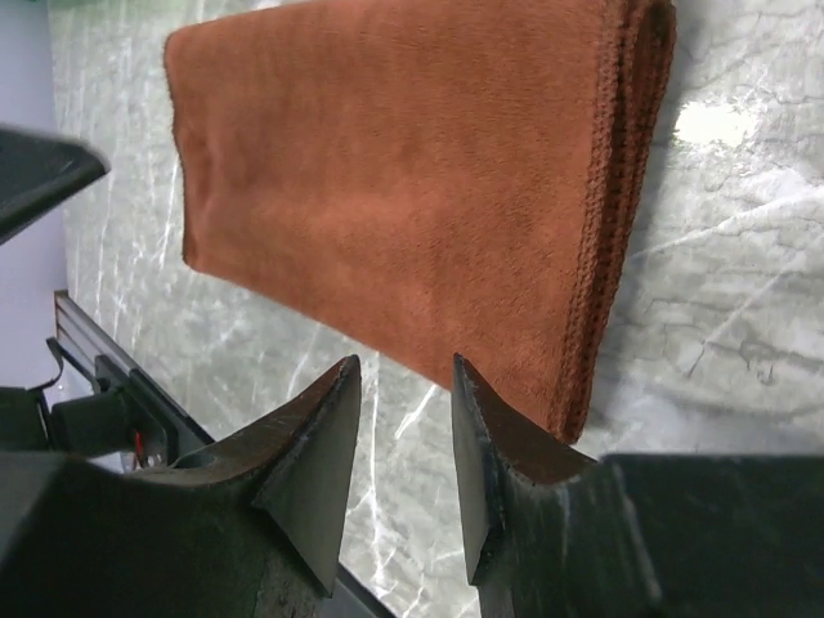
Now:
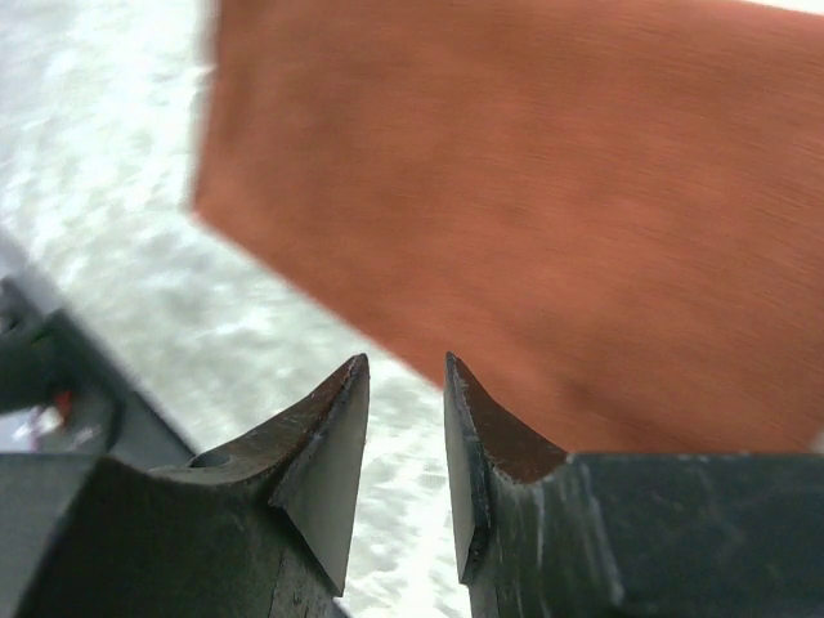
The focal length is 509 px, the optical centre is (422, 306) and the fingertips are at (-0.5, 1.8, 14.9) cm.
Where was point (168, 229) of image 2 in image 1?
[179, 275]
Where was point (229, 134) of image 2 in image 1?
[197, 189]
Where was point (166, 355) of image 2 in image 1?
[195, 377]
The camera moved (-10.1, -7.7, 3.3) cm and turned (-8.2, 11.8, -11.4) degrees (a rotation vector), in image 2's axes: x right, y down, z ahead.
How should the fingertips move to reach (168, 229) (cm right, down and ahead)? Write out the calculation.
Same point in image 1: (179, 275)
Lens distortion: small
Without the rotation = (179, 275) rotated by (8.2, -11.8, 11.4) degrees = (46, 124)
Shift in x = 46 − 168 = -122 px
Pixels from centre = 46 − 422 = -376 px
Depth = (focal length × move right − pixels from centre × move ahead) ÷ shift = (509 × (-10.1) − (-376) × 3.3) ÷ (-122) = (-5140.9 − (-1240.8)) ÷ (-122) = -3900.1 ÷ (-122) = 32.0 cm
Right of the camera = (x − centre x) × depth ÷ focal length = (168 − 422) × 32.0 ÷ 509 = -16.0 cm
Down from the camera = (y − centre y) × depth ÷ focal length = (229 − 306) × 32.0 ÷ 509 = -4.8 cm
Offset = (right, down, depth) − fingertips = (-16.0, -4.8, 32.0) − (-0.5, 1.8, 14.9) = (-15.5, -6.6, 17.1) cm
Between the fingers? no
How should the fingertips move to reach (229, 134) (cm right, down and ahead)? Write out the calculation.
Same point in image 1: (197, 189)
Lens distortion: small
Without the rotation = (197, 189) rotated by (8.2, -11.8, 11.4) degrees = (82, 27)
Shift in x = 82 − 229 = -147 px
Pixels from centre = 82 − 422 = -340 px
Depth = (focal length × move right − pixels from centre × move ahead) ÷ shift = (509 × (-10.1) − (-340) × 3.3) ÷ (-147) = (-5140.9 − (-1122)) ÷ (-147) = -4018.9 ÷ (-147) = 27.3 cm
Right of the camera = (x − centre x) × depth ÷ focal length = (229 − 422) × 27.3 ÷ 509 = -10.4 cm
Down from the camera = (y − centre y) × depth ÷ focal length = (134 − 306) × 27.3 ÷ 509 = -9.2 cm
Offset = (right, down, depth) − fingertips = (-10.4, -9.2, 27.3) − (-0.5, 1.8, 14.9) = (-9.9, -11.0, 12.4) cm
Between the fingers? no
